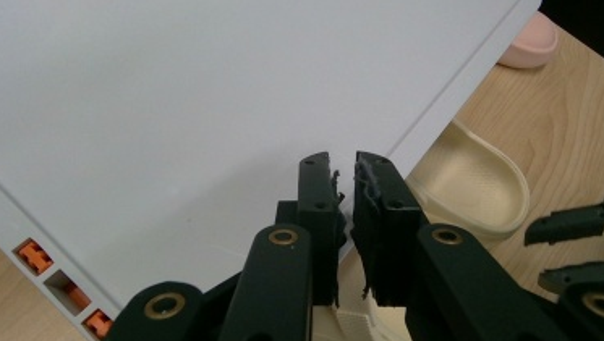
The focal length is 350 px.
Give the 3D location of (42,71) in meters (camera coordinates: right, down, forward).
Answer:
(-0.089, -0.034, 0.122)

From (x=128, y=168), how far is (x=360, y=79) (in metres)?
0.09

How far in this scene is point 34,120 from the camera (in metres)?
0.11

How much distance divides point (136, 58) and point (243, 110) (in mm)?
44

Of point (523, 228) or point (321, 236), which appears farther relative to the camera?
point (523, 228)

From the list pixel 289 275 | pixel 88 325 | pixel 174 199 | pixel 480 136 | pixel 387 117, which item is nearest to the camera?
pixel 289 275

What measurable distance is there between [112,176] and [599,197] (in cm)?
42.9

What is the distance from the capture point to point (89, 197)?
0.11 metres

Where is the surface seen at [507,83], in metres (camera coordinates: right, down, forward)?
(0.232, -0.099, 0.392)

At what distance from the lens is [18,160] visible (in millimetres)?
107

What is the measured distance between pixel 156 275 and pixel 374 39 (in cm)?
11.9

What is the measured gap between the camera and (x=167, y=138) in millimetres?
119

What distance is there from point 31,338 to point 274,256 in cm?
24.8

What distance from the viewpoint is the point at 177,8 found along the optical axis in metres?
0.14

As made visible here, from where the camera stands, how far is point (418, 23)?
152 mm

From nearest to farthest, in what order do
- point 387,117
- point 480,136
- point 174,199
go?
1. point 174,199
2. point 387,117
3. point 480,136

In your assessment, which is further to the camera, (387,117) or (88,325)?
(387,117)

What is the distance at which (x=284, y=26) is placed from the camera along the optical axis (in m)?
0.14

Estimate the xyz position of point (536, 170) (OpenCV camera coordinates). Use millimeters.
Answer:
(236, 0, 347)

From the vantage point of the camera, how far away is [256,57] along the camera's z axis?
0.14 m

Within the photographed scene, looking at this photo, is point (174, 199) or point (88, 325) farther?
point (174, 199)

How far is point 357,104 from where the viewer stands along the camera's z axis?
13.2 centimetres

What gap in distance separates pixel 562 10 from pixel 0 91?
0.60 metres
